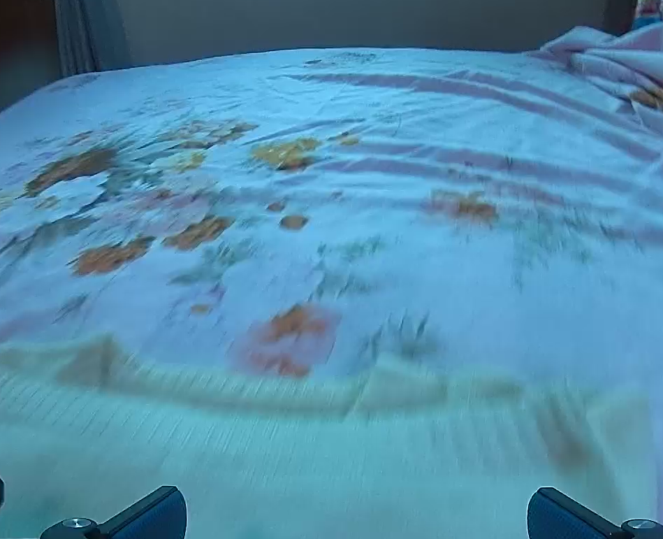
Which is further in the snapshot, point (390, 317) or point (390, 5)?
point (390, 5)

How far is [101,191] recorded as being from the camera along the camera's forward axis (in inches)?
18.61

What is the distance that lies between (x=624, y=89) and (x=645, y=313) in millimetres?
501

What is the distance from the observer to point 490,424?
201 mm

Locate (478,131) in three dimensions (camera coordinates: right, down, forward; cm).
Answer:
(14.8, -14.5, 51.3)

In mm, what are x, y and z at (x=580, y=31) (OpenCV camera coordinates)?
(410, -427, 760)

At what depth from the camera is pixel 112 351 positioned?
0.267 meters

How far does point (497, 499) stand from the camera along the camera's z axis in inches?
6.72

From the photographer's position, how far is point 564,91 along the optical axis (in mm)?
665

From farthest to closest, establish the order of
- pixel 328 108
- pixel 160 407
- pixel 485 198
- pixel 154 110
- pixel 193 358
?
pixel 154 110, pixel 328 108, pixel 485 198, pixel 193 358, pixel 160 407

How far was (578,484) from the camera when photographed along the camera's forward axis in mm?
169

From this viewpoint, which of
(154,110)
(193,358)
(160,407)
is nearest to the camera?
(160,407)

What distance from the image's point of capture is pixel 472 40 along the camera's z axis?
1.508 metres

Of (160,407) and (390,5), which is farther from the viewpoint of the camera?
(390,5)

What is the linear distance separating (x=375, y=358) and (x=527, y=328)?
84 mm

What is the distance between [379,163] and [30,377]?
1.070 feet

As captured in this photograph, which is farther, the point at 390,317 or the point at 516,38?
the point at 516,38

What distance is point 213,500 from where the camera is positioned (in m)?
0.187

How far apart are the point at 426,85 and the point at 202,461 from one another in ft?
1.921

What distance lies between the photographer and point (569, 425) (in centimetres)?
18.9

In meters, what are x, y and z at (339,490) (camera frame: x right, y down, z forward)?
(0.003, 0.082, 0.184)

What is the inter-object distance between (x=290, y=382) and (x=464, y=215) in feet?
0.619

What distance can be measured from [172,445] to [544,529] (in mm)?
166
